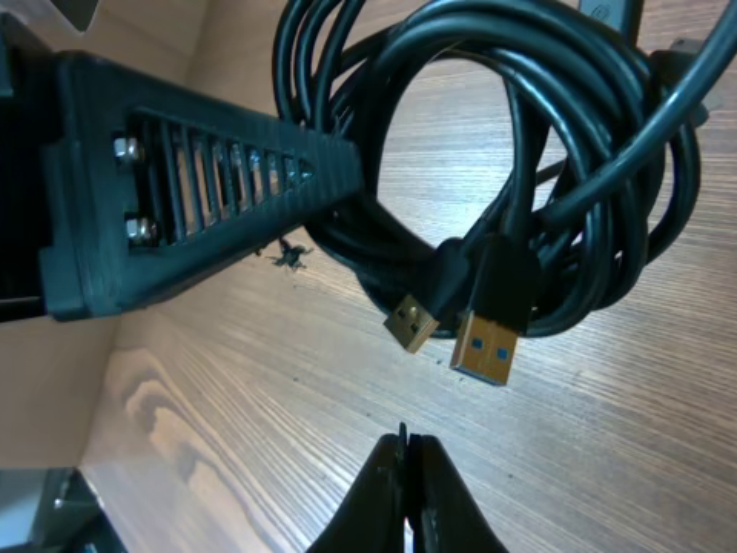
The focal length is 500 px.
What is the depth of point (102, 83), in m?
0.122
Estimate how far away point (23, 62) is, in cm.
11.1
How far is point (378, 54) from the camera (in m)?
0.141
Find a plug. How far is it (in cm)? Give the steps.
Pixel: (505, 277)
Endpoints: (479, 378), (516, 245)
Size in the image = √((516 − 479)² + (378 − 245)²) = 138 px
Actual size ≈ 3.4 cm
Depth = focal length × actual size ÷ size in the image = 500 × 3.4 ÷ 138 = 12.3 cm
